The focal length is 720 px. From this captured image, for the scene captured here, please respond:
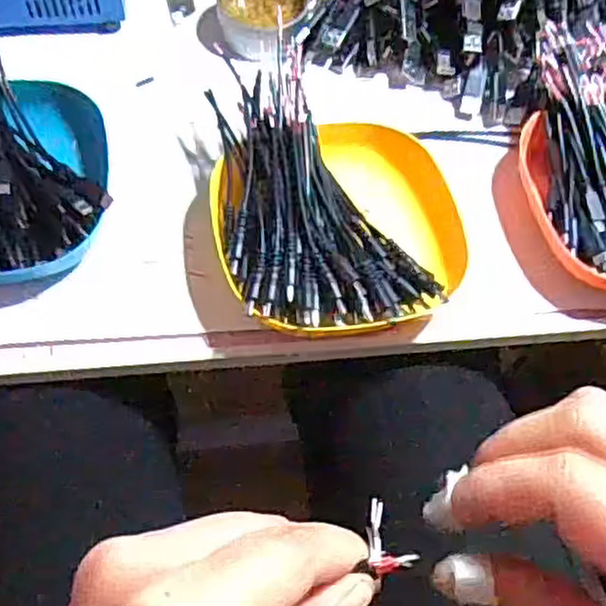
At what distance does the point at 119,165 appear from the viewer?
0.459 metres

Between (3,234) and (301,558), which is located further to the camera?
(3,234)

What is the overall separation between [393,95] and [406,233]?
0.121 meters

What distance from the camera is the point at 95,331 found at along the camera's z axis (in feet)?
1.316

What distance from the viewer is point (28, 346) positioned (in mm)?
397

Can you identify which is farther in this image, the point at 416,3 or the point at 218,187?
the point at 416,3

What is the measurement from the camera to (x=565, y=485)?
182 mm

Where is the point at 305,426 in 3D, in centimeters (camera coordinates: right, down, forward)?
(0.2, 8.3, 48.2)

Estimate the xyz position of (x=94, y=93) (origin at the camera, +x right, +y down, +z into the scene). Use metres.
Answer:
(-0.139, -0.139, 0.485)

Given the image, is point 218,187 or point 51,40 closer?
point 218,187

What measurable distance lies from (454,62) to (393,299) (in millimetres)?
195

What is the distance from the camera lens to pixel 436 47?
0.492m

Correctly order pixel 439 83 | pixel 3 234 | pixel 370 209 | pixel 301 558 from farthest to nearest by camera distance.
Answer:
pixel 439 83
pixel 370 209
pixel 3 234
pixel 301 558

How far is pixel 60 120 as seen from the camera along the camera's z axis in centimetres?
45.8

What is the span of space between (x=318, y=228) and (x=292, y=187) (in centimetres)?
2.8

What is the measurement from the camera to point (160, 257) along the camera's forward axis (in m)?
0.429

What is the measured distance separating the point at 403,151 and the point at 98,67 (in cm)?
21.9

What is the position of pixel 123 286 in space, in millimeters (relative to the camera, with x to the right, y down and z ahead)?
(-104, -10, 419)

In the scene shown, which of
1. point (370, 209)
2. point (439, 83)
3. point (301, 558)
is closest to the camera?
point (301, 558)

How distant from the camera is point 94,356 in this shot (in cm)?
39.7

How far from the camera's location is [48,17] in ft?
1.622

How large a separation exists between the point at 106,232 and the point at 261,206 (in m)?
0.102

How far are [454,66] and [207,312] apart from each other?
240 mm
